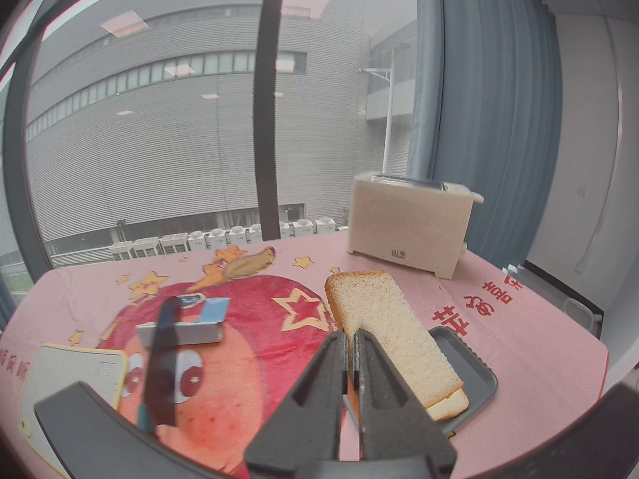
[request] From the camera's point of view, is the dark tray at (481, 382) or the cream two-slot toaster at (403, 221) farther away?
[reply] the cream two-slot toaster
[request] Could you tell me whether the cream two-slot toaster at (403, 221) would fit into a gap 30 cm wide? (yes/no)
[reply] yes
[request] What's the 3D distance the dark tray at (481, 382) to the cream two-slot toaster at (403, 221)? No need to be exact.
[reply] 27 cm
